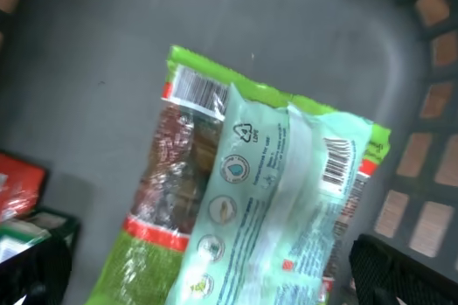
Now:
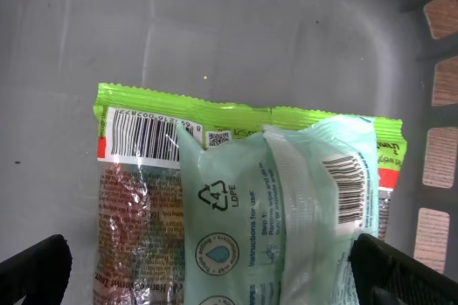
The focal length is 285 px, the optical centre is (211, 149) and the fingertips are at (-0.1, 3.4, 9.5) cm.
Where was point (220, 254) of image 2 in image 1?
[236, 169]
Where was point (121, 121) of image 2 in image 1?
[186, 76]
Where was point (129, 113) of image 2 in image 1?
[192, 71]
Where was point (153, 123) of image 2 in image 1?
[208, 83]
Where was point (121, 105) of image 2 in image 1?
[187, 65]
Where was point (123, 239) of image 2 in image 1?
[167, 157]
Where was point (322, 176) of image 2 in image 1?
[320, 145]
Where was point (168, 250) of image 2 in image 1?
[196, 175]
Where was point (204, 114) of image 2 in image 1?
[243, 86]
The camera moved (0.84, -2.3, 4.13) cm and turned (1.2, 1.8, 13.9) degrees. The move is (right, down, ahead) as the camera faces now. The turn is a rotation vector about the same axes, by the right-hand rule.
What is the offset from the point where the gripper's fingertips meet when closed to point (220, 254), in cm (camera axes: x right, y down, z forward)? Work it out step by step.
Match in image 1: (236, 169)
Lens distortion: small
With the camera's turn undone = (236, 169) rotated by (-1.2, -1.8, -13.9) degrees = (232, 169)
Parallax in y = 169 − 254 = -85 px
Pixels from centre = 169 − 149 = 20 px
Depth = (focal length × move down − pixels from centre × move ahead) / parallax = (285 × (-2.3) − 20 × 4.13) / (-85) = (-655.5 − 82.6) / (-85) = -738.1 / (-85) = 8.7 cm
Right of the camera = (x − centre x) × depth / focal length = (220 − 211) × 8.7 / 285 = 0.3 cm
Down from the camera = (y − centre y) × depth / focal length = (254 − 149) × 8.7 / 285 = 3.2 cm
Offset = (right, down, depth) − fingertips = (0.3, 3.2, 8.7) − (-0.1, 3.4, 9.5) = (0.4, -0.2, -0.8) cm
Is that point where the fingertips would close? yes
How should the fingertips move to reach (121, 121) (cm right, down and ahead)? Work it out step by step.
Match in image 1: (186, 76)
Lens distortion: small
With the camera's turn undone = (186, 76) rotated by (-1.2, -1.8, -13.9) degrees = (161, 91)
Parallax in x = 161 − 121 = 40 px
Pixels from centre = 161 − 211 = -50 px
Depth = (focal length × move right − pixels from centre × move ahead) / parallax = (285 × 0.84 − (-50) × 4.13) / 40 = (239.4 − (-206.5)) / 40 = 445.9 / 40 = 11.1 cm
Right of the camera = (x − centre x) × depth / focal length = (121 − 211) × 11.1 / 285 = -3.5 cm
Down from the camera = (y − centre y) × depth / focal length = (121 − 149) × 11.1 / 285 = -1.1 cm
Offset = (right, down, depth) − fingertips = (-3.5, -1.1, 11.1) − (-0.1, 3.4, 9.5) = (-3.4, -4.5, 1.6) cm
Is that point where the fingertips would close? no
